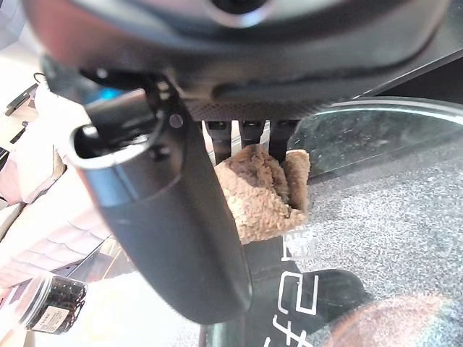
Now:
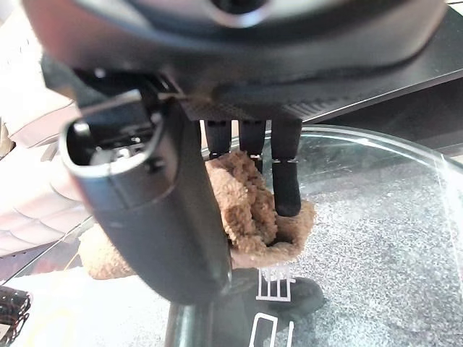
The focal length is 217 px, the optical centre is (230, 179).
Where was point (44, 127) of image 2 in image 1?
hidden
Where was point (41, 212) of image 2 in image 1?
[90, 225]
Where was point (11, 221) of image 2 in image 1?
[66, 234]
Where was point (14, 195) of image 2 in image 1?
[68, 210]
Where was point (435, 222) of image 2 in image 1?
out of view
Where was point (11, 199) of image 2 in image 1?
[66, 214]
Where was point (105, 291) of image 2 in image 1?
hidden
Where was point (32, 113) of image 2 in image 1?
hidden
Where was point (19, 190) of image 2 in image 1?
[72, 205]
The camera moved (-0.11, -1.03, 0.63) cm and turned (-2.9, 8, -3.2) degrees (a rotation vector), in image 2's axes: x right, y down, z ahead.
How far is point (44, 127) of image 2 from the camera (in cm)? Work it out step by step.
Match in image 1: hidden, so can't triangulate
Depth ≈ 50.5 cm
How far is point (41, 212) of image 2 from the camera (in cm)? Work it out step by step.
Match in image 1: (90, 225)
Lens distortion: small
With the camera's turn undone = (90, 225) rotated by (2.9, -8, 3.2) degrees = (42, 209)
Shift in y = 209 − 212 = -3 px, too small to triangulate
Depth ≈ 59.1 cm
